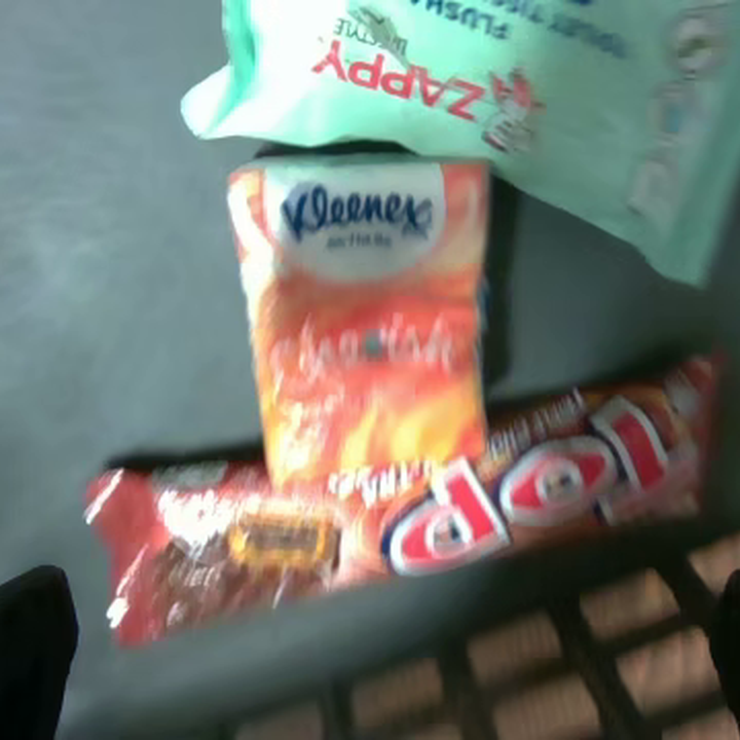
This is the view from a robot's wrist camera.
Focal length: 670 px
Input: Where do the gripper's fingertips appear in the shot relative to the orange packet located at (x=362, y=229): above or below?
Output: below
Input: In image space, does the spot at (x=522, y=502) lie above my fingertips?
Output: yes
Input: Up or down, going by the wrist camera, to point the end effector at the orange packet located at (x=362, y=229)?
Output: up
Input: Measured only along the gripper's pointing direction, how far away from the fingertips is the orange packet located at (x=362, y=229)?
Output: 6.3 centimeters
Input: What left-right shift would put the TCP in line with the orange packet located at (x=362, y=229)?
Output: left by 0.4 centimeters
